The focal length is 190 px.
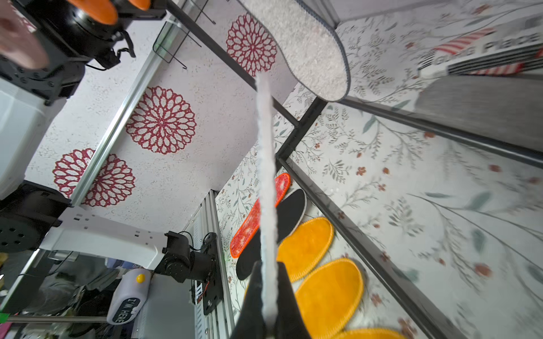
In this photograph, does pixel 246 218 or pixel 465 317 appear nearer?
pixel 465 317

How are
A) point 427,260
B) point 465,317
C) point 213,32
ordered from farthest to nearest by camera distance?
1. point 213,32
2. point 427,260
3. point 465,317

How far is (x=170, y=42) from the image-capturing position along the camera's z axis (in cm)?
51.9

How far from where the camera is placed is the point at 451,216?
0.732 ft

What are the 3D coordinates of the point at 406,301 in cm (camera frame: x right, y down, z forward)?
(15.0, 13.9, 20.8)

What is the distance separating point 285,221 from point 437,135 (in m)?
0.28

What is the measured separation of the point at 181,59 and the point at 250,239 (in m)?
0.52

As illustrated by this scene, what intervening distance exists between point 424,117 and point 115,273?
1.68m

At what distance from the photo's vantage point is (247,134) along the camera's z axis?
0.74 metres

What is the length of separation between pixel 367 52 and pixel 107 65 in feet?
1.72

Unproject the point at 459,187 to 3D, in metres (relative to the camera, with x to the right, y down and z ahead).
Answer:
(0.230, 0.025, 0.229)

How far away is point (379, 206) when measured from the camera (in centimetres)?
28.6

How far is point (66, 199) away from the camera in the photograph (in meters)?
0.36

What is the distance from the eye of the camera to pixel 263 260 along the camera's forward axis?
0.08 metres

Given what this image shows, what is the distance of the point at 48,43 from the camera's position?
229 millimetres

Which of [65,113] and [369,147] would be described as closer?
[369,147]

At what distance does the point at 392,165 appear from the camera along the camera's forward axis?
11.69 inches
